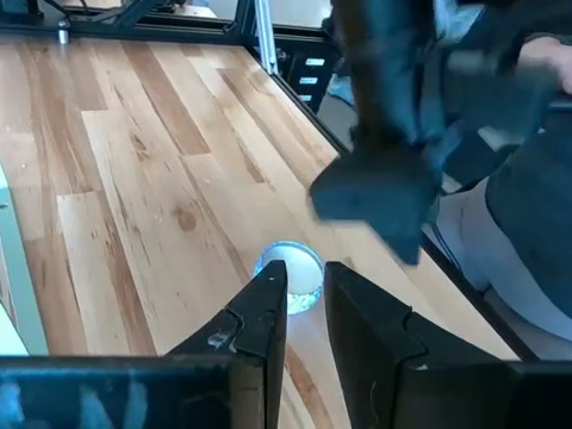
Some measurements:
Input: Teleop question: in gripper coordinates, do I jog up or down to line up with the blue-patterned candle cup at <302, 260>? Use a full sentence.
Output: In the gripper's own frame, the vertical direction toward the blue-patterned candle cup at <302, 260> is down.
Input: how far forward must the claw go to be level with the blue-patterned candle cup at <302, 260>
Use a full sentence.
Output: For the fingertips to be even with the blue-patterned candle cup at <302, 260>, the arm must advance 220 mm.
